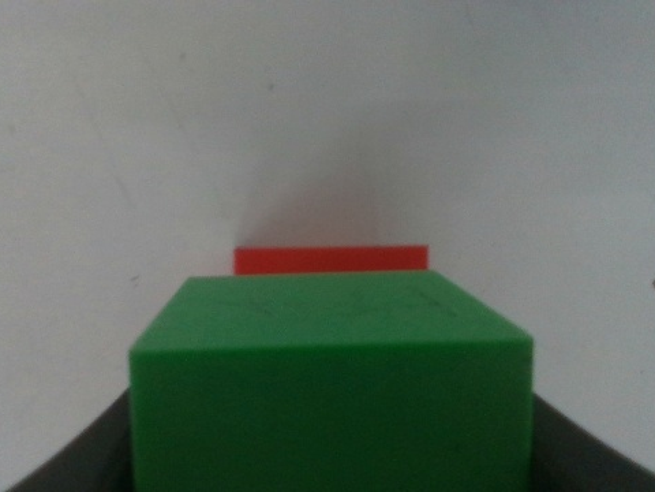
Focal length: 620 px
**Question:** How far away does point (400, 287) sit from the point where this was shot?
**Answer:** 0.147 metres, roughly.

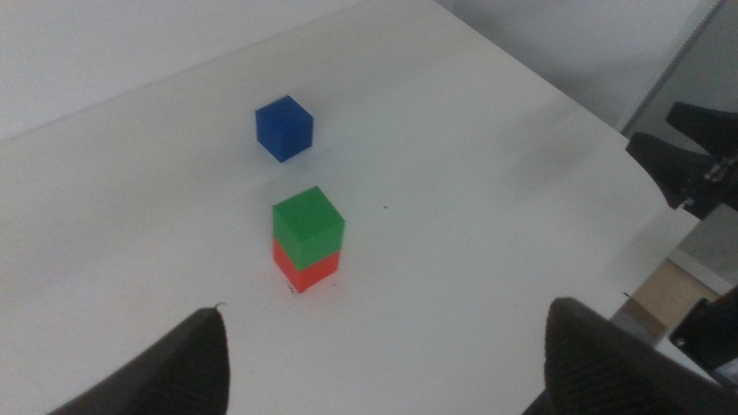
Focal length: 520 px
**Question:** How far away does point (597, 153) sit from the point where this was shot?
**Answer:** 0.698 metres, roughly.

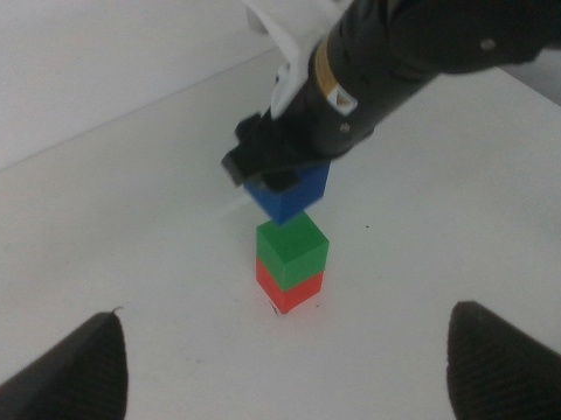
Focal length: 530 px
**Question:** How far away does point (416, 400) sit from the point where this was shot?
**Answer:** 0.494 metres, roughly.

